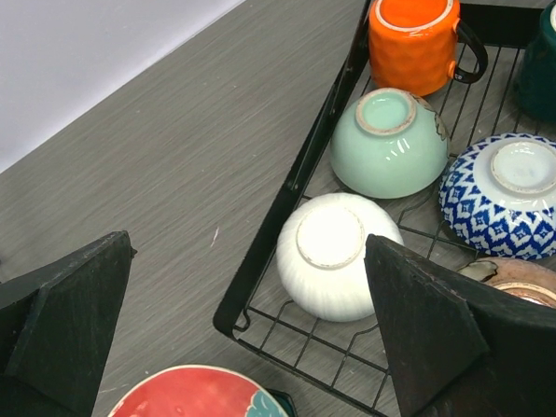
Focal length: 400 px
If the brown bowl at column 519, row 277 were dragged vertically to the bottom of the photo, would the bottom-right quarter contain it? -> yes
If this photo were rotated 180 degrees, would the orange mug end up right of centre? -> no
